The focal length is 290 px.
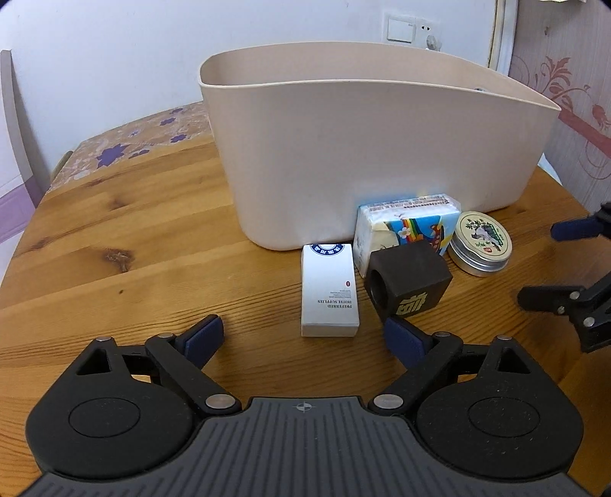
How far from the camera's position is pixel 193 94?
1.541 ft

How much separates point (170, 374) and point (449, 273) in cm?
14.5

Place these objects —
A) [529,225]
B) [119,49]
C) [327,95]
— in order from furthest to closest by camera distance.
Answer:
1. [119,49]
2. [529,225]
3. [327,95]

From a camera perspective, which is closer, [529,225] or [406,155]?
[406,155]

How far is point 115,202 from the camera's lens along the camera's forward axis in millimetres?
259

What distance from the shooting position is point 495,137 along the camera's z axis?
144 mm

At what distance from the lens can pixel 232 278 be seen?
18.8 cm

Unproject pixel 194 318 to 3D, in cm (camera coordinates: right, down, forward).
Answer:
(-7.0, 4.2, 16.7)

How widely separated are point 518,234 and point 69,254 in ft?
1.404

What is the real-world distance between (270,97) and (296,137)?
24mm

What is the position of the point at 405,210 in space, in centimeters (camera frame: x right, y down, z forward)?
(5.9, -2.4, 15.8)

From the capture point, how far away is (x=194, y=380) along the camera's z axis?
0.069 meters

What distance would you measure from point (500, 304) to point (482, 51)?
819mm

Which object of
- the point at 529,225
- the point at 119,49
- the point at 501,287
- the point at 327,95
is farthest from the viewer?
the point at 119,49

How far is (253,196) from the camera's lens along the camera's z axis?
0.156 metres

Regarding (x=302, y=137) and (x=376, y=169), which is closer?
(x=302, y=137)

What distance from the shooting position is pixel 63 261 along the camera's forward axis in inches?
7.95

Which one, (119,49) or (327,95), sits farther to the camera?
(119,49)

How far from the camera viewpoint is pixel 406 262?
6.01 inches

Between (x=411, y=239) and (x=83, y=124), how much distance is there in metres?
0.627

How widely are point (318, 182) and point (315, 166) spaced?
0.035 feet

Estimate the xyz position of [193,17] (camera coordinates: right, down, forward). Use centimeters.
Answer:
(-20.4, -42.5, 35.8)

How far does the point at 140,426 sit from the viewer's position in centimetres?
4.6
